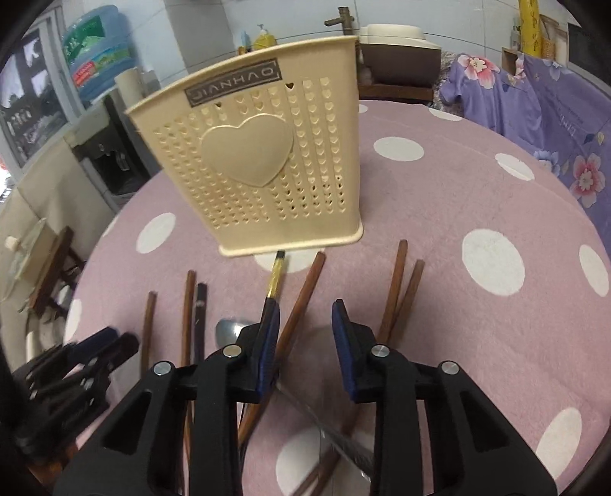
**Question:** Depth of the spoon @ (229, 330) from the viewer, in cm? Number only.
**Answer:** 15.3

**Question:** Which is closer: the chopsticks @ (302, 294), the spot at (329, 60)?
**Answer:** spot at (329, 60)

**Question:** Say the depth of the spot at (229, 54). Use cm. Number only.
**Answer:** 76.6

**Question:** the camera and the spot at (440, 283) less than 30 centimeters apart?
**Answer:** yes

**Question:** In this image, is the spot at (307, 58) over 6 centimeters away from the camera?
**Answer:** yes

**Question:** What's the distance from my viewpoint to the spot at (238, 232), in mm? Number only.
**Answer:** 190

